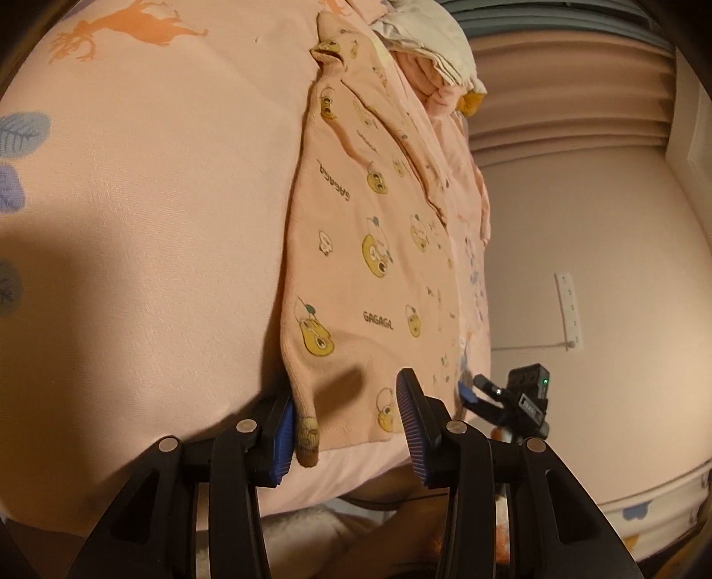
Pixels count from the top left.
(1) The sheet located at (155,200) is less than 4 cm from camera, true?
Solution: nope
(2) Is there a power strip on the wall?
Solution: Yes, a long white strip that looks like a power strip is mounted on the wall.
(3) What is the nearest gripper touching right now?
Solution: Its left finger is at the near corner of the folded, printed cloth and seems to be touching it.
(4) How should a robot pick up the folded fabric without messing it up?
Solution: Pinch all the layers together at a folded edge and lift slowly so that it doesn't come unfolded.
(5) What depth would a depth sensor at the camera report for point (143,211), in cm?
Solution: 6.1
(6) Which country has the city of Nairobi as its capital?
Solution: Nairobi is the capital of Kenya.
